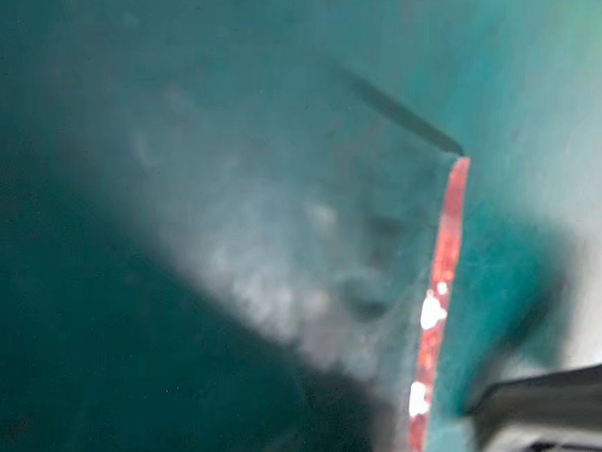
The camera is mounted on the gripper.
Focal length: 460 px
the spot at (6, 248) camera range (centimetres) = 4.3
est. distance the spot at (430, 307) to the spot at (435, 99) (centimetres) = 3.7
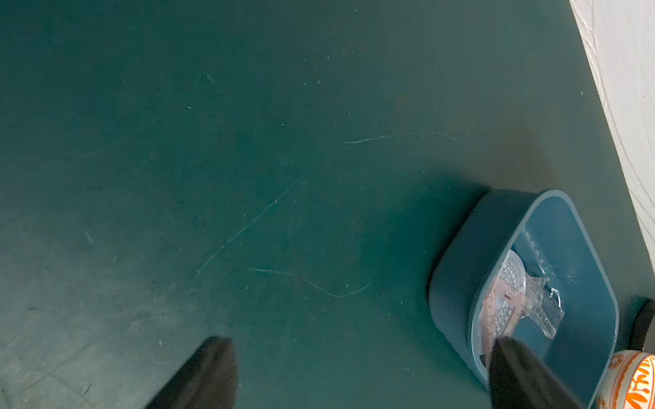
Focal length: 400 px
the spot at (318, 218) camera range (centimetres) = 30.4
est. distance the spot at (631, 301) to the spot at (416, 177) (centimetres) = 49.3
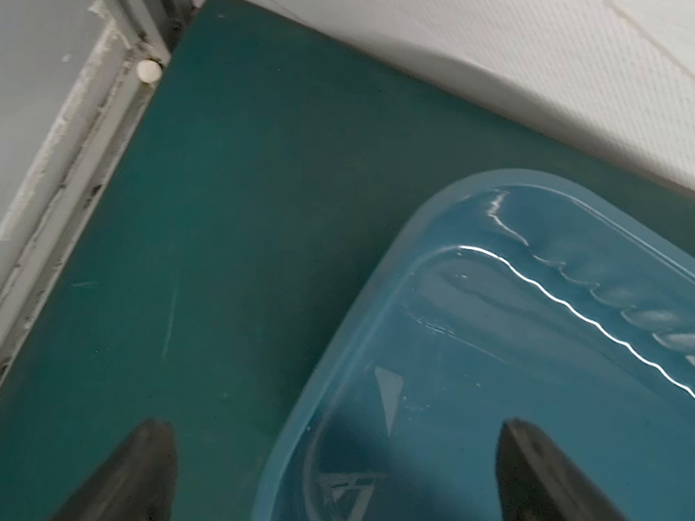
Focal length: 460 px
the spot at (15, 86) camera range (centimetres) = 20.1
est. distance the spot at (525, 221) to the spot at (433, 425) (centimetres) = 9.1
